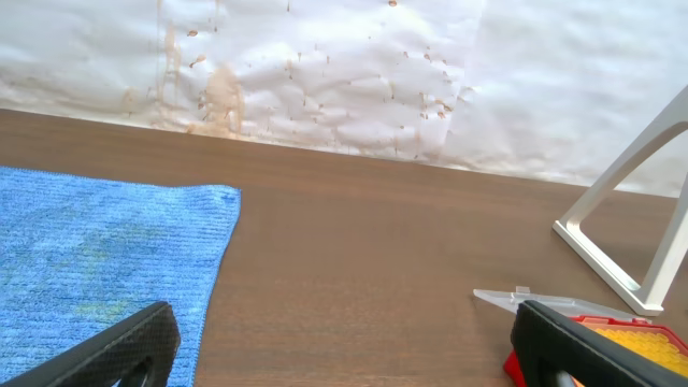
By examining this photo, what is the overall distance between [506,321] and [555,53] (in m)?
0.475

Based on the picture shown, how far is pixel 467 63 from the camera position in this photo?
57.4 centimetres

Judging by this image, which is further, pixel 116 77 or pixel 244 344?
pixel 116 77

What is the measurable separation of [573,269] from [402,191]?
9.65 inches

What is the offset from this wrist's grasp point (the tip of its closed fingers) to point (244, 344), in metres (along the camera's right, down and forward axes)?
(-0.072, 0.082, 0.176)

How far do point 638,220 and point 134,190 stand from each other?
0.791 m

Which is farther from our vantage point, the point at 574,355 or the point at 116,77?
the point at 116,77

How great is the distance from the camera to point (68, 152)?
0.470 m

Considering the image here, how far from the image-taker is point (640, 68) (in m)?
0.602

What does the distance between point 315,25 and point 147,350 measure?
0.536m

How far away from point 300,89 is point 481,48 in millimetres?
302

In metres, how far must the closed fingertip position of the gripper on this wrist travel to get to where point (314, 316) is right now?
0.224

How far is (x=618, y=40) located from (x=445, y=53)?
294mm

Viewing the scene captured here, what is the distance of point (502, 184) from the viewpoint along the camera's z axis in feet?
2.087

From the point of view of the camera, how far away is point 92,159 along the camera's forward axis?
0.464 meters

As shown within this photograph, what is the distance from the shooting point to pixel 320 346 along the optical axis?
0.283m

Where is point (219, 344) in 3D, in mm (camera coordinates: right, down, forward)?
(-90, 116, 268)

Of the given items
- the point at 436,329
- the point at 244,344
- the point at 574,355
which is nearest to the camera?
the point at 574,355

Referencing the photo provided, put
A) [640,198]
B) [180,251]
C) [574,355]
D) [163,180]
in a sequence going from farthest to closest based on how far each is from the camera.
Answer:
[640,198] → [163,180] → [180,251] → [574,355]

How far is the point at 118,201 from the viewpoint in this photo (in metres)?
0.393

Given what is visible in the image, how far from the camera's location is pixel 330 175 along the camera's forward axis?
0.545m

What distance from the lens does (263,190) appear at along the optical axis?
475 millimetres

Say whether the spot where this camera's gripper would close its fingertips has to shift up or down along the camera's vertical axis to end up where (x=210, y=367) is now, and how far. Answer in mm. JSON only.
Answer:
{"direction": "down", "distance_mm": 90}

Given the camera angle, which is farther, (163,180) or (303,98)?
(303,98)

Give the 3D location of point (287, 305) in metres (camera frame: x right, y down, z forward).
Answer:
(-0.044, 0.100, 0.312)

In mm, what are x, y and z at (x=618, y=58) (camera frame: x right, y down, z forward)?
(483, -233, 590)

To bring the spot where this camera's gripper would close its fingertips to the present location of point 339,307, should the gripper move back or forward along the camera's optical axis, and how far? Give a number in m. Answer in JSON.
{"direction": "forward", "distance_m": 0.225}
